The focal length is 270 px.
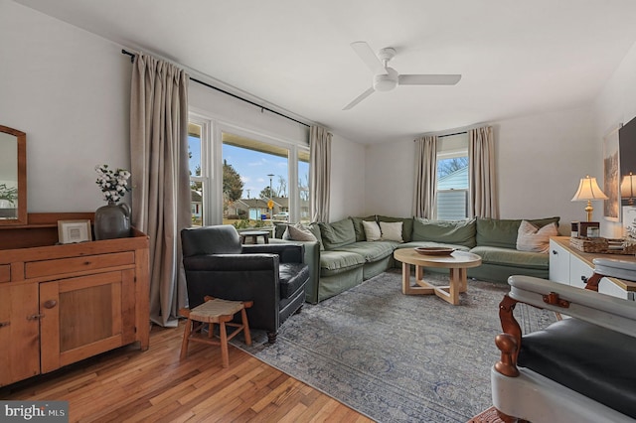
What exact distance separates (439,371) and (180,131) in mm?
2885

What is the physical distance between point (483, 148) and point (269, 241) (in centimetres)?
369

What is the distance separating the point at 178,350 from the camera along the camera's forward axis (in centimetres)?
195

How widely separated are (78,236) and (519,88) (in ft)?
14.5

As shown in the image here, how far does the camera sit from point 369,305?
282 cm

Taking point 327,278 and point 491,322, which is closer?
point 491,322

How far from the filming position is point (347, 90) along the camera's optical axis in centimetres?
307

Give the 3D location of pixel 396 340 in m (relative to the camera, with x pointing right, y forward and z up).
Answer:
(0.61, 2.07, -1.01)

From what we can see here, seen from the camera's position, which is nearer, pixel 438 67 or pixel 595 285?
pixel 595 285

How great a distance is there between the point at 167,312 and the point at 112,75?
80.9 inches

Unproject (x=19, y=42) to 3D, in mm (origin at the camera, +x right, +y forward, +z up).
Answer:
(-2012, 1788, 1142)

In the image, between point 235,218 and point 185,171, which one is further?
point 235,218

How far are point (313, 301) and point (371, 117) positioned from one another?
9.08ft

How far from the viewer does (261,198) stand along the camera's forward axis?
12.0 ft

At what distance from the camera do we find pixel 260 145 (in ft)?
11.9

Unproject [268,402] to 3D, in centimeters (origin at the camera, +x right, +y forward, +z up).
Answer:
(-26, 142, -103)

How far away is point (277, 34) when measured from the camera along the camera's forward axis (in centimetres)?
206

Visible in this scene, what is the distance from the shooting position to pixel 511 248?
3828 millimetres

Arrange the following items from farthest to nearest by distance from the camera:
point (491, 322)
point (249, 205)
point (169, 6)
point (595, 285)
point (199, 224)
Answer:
point (249, 205) → point (199, 224) → point (491, 322) → point (169, 6) → point (595, 285)

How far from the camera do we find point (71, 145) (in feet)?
6.59

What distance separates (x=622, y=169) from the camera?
7.32 feet

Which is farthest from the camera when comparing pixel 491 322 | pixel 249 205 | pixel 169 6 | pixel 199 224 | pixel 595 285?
pixel 249 205

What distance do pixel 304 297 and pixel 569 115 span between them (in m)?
4.39
